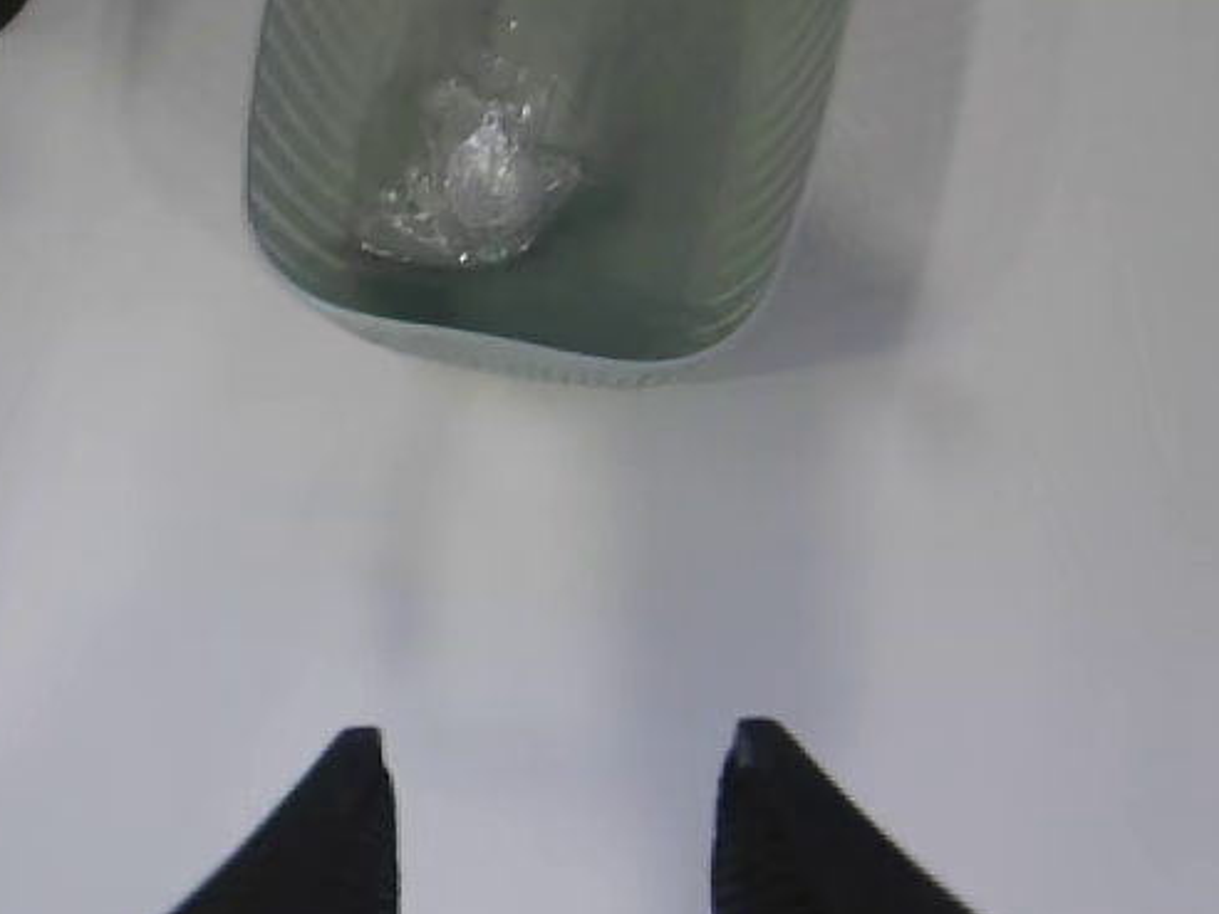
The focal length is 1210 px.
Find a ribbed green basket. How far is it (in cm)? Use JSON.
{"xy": [692, 65], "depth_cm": 42.0}
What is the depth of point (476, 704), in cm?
40.2
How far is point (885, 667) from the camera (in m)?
0.404
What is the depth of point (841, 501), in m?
0.409
